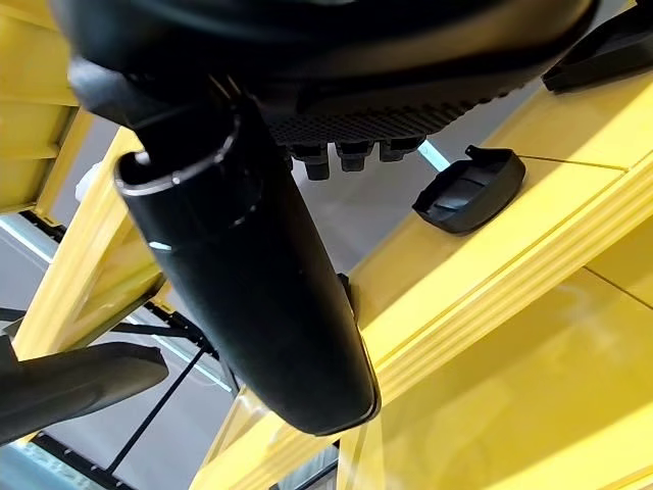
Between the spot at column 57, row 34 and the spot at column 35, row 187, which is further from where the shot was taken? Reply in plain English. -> Checking the spot at column 35, row 187 against the spot at column 57, row 34, the farther from the camera turns out to be the spot at column 35, row 187.
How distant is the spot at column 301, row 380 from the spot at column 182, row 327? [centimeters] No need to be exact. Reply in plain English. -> Taking depth into account, the spot at column 182, row 327 and the spot at column 301, row 380 are 97 cm apart.
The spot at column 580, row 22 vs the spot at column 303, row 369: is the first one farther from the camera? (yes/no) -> no
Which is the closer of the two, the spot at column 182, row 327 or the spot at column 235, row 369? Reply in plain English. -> Of the spot at column 182, row 327 and the spot at column 235, row 369, the shallower in depth is the spot at column 235, row 369.
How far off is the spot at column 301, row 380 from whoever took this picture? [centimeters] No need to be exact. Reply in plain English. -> Measured from the camera, the spot at column 301, row 380 is 7 cm away.
